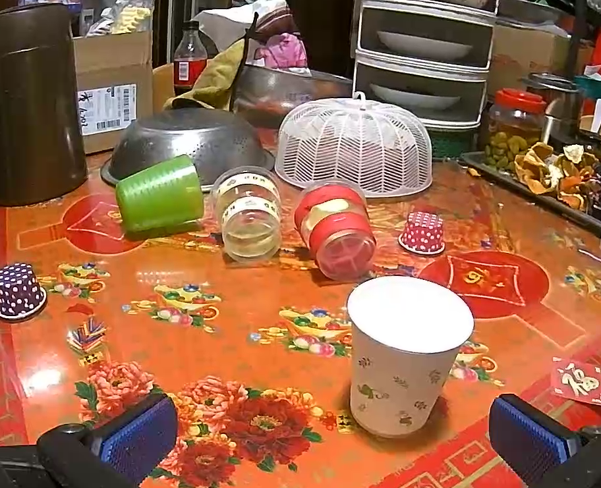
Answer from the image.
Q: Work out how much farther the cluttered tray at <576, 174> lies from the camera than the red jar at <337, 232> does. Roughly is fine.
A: approximately 24 centimeters
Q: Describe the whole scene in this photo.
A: A gripper reaches over a table with a shiny orange-red floral covering, with a white patterned paper cup standing in front of it. Further back are a green cup, two clear containers with coloured bands, and small polka-dot cups. Behind them are an upturned metal bowl, a white mesh dome, a cardboard box, stacked drawers and other household clutter.
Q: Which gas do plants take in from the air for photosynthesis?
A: Carbon dioxide
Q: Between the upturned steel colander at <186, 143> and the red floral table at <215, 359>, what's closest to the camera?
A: the red floral table
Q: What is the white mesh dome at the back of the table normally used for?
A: Keeping insects off food
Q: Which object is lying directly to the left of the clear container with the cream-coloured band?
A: A green plastic cup
